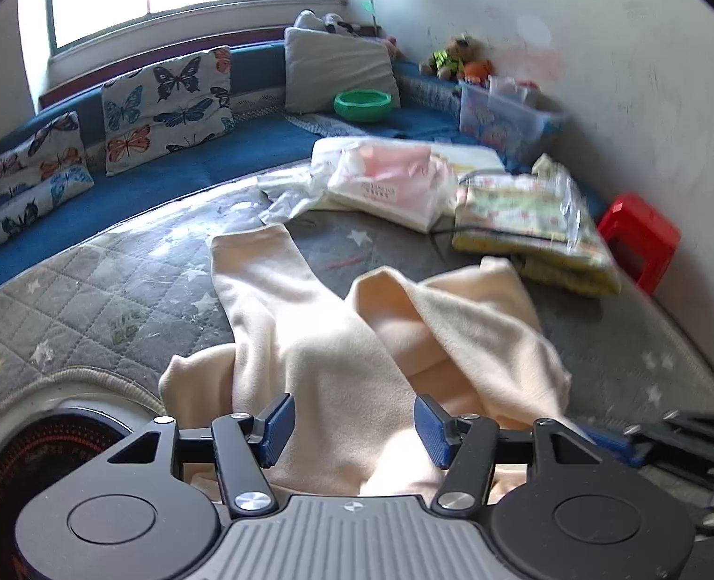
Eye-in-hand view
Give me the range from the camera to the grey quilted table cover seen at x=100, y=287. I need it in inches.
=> Approximately 10.8in
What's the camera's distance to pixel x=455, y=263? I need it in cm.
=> Approximately 32.0cm
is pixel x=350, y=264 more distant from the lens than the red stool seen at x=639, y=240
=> No
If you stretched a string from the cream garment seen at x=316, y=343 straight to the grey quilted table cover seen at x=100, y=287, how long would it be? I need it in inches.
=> Approximately 9.6in
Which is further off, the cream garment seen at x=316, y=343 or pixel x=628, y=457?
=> The cream garment seen at x=316, y=343
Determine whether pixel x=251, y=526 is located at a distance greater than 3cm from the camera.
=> Yes
